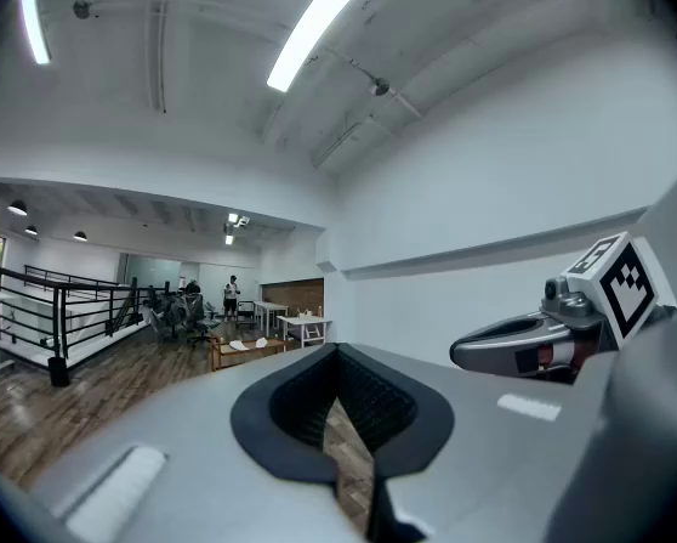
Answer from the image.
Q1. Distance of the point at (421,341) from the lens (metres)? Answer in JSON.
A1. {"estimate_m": 1.76}

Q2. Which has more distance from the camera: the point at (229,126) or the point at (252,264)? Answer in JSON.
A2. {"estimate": "point at (252,264)"}

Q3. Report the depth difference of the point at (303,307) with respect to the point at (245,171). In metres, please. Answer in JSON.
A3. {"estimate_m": 1.95}

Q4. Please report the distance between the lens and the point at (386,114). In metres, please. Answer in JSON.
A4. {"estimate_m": 1.63}

